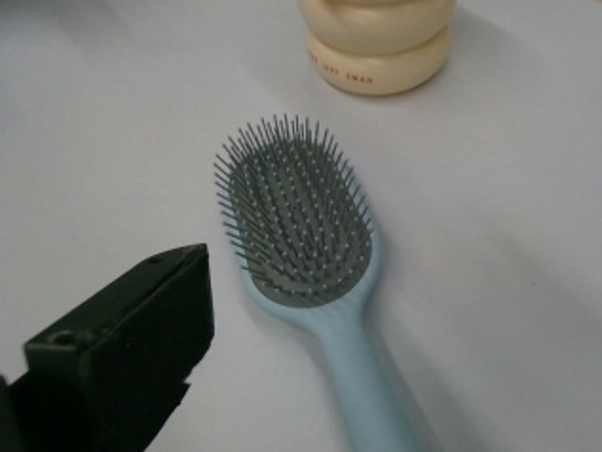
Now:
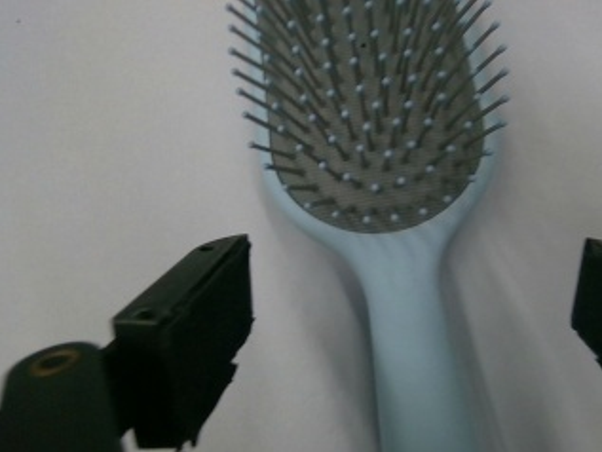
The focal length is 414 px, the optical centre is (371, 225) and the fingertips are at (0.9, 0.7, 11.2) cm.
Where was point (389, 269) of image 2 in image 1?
[331, 325]
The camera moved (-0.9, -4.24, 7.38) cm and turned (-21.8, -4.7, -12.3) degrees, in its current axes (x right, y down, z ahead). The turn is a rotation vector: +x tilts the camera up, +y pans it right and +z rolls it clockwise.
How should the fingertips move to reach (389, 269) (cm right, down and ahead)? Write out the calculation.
Match in image 1: (331, 325)
Lens distortion: small
With the camera's turn undone = (331, 325) rotated by (21.8, 4.7, 12.3) degrees = (362, 159)
Shift in y = 159 - 269 = -110 px
Pixels from centre = 159 - 225 = -66 px
Depth = (focal length × move down - pixels from centre × move ahead) / shift = (414 × (-4.24) - (-66) × 7.38) / (-110) = (-1755.36 - (-487.08)) / (-110) = -1268.28 / (-110) = 11.5 cm
Right of the camera = (x - centre x) × depth / focal length = (389 - 371) × 11.5 / 414 = 0.5 cm
Down from the camera = (y - centre y) × depth / focal length = (269 - 225) × 11.5 / 414 = 1.2 cm
Offset = (right, down, depth) - fingertips = (0.5, 1.2, 11.5) - (0.9, 0.7, 11.2) = (-0.4, 0.5, 0.3) cm
Between the fingers? yes
